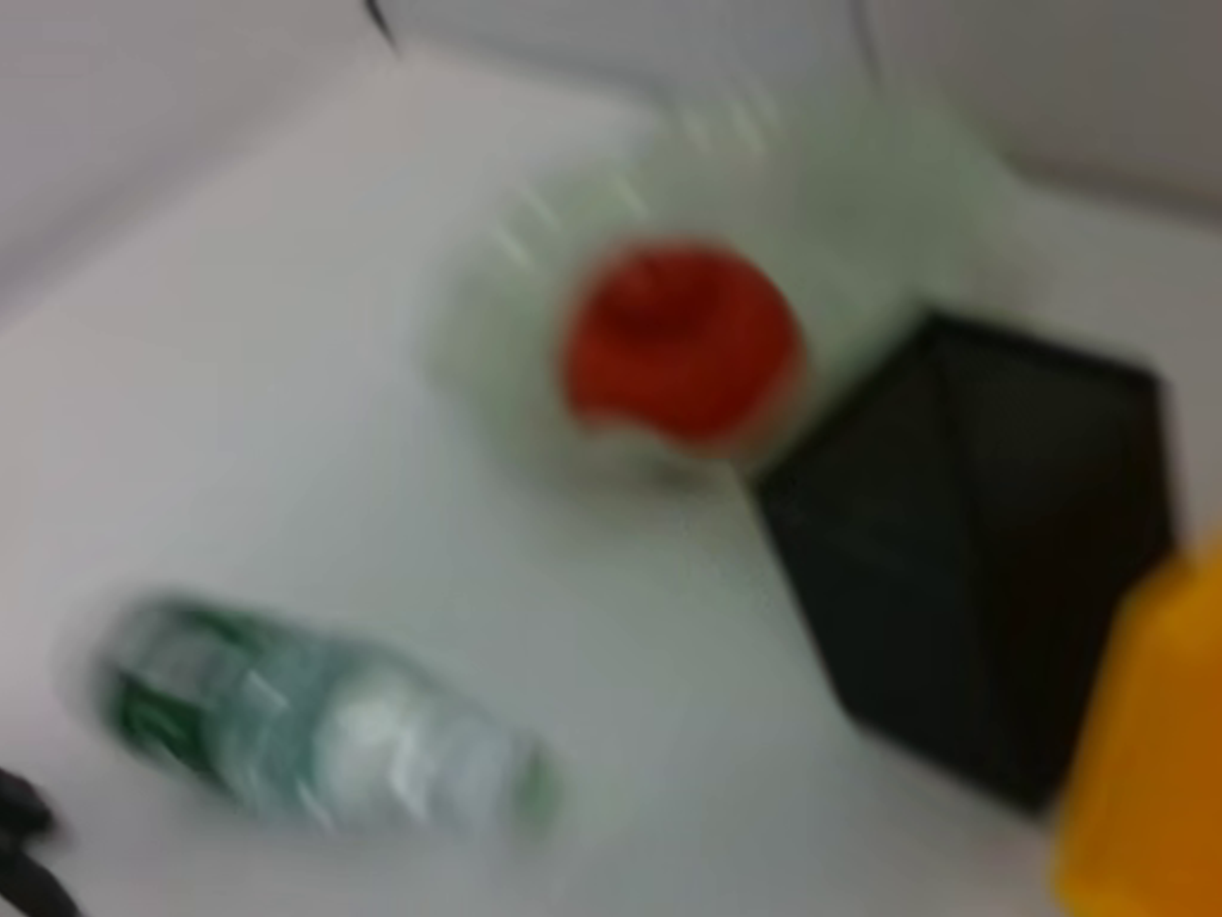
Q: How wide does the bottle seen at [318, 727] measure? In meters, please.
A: 0.059 m
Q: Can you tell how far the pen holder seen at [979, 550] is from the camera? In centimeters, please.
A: 31.6 cm
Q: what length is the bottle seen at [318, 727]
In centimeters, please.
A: 14.7 cm
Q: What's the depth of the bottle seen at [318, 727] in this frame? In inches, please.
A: 16.2 in
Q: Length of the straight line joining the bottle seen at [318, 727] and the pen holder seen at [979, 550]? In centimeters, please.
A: 19.8 cm
